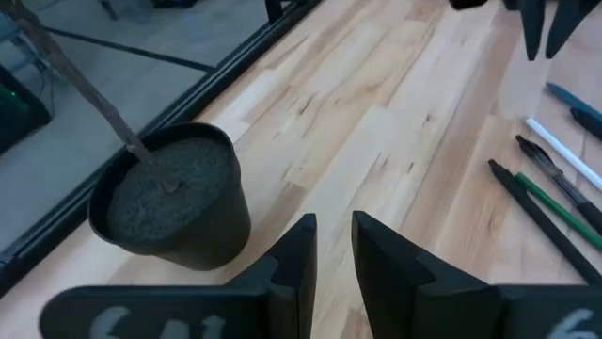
(1) A vertical line starts at the photo's centre and slides sideways. To cross the green pencil seen at (588, 234) before reaching a side edge, which way should it slide, right or left?
Solution: Right.
(2) From the camera's view, which side of the gripper, right or left, is opposite the side the black pencil seen at (504, 177) is on?
Solution: Left.
(3) Would turning the camera to the left make the green pencil seen at (588, 234) drift toward the edge of the frame?
Solution: Yes.
(4) Reading the photo row by row from the top, which of the black pen seen at (531, 150) or the green pencil seen at (588, 234) would you reach first?
Solution: The black pen.
